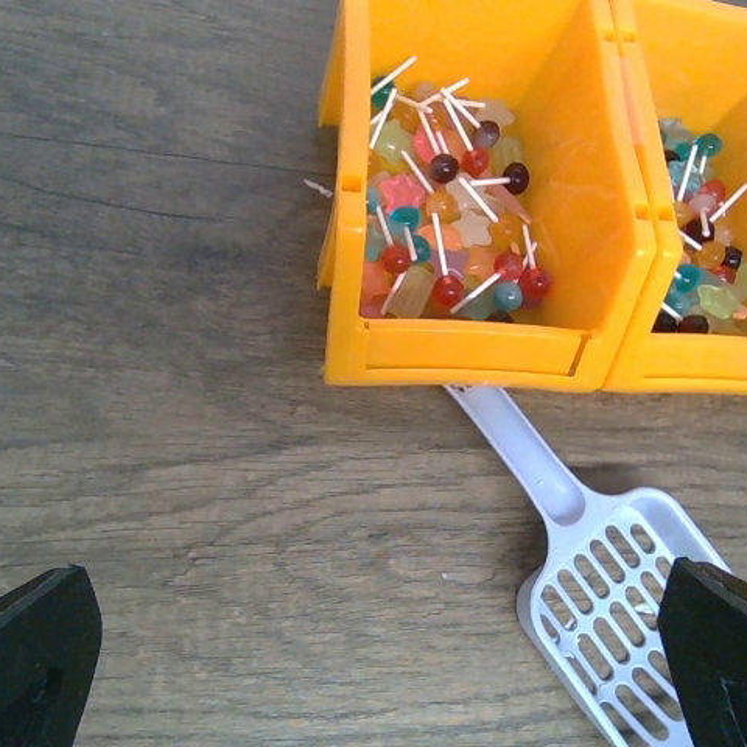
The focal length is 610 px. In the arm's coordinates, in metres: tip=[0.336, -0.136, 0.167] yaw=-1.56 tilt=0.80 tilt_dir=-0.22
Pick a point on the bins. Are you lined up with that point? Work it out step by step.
Bins: at (464, 355)
Spot straight below the gripper: (292, 596)
Gap right in the image ≈ 0.062 m
Gap up in the image ≈ 0.091 m
Image right, in the arm's axes = (cos(yaw), sin(yaw)) = (cos(-1.56), sin(-1.56)) = (0.011, -1.000)
Image up, in the arm's axes = (-sin(yaw), cos(yaw)) = (1.000, 0.011)
Move = gap right × image right + gap up × image up = 0.062 × (0.011, -1.000) + 0.091 × (1.000, 0.011) = (0.092, -0.061) m
New position = tip + move = (0.336, -0.136) + (0.092, -0.061) = (0.428, -0.197) m
Length of the move = √(0.092² + (-0.061)²) = 0.110 m
Lined up (within 0.02 m)? 0.110 ≥ 0.02, so no
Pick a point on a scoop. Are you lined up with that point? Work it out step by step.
Scoop: at (604, 561)
Spot straight below the gripper: (292, 596)
Gap right in the image ≈ 0.138 m
Gap up in the image ≈ 0.014 m
Image right, in the arm's axes = (cos(yaw), sin(yaw)) = (cos(-1.56), sin(-1.56)) = (0.011, -1.000)
Image up, in the arm's axes = (-sin(yaw), cos(yaw)) = (1.000, 0.011)
Move = gap right × image right + gap up × image up = 0.138 × (0.011, -1.000) + 0.014 × (1.000, 0.011) = (0.016, -0.138) m
New position = tip + move = (0.336, -0.136) + (0.016, -0.138) = (0.352, -0.274) m
Length of the move = √(0.016² + (-0.138)²) = 0.139 m
Lined up (within 0.02 m)? 0.139 ≥ 0.02, so no
